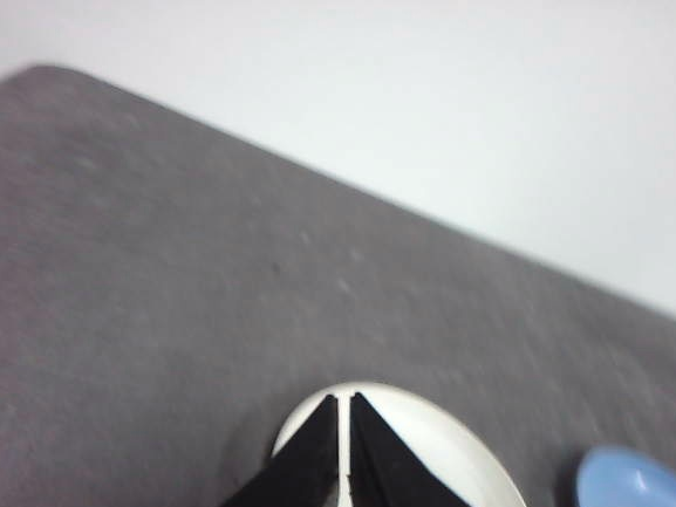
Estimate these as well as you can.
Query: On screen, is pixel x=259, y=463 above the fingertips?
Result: no
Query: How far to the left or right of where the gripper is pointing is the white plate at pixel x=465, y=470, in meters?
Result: 0.094 meters to the right
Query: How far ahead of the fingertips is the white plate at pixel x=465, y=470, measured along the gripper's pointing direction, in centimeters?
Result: 23.8 centimeters
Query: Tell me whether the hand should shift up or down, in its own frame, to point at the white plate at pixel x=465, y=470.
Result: down
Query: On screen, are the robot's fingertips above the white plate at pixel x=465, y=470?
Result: yes
